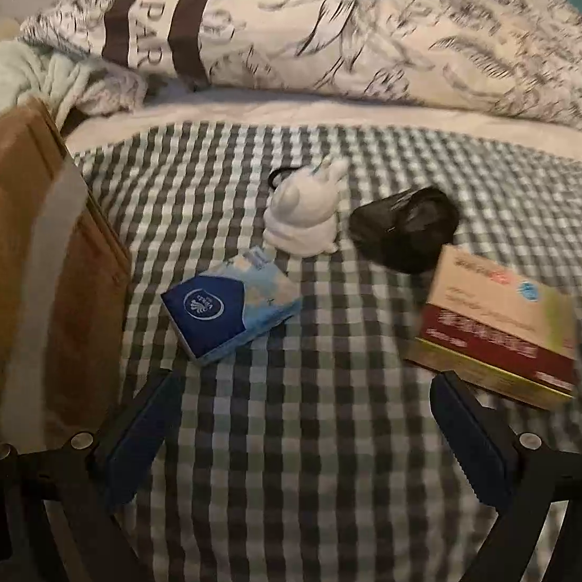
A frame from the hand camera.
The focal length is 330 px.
Input: how long the tissue pack at column 236, row 300 is?
Output: Looks like 7.1 cm.
Input: In this picture, how far from the camera is the tissue pack at column 236, row 300?
Output: It's 18.1 cm away.
Input: Report the point-to-point distance between the checked blanket at column 307, row 480 and the cardboard box at column 498, row 327.
Output: Estimated: 13.0 cm.
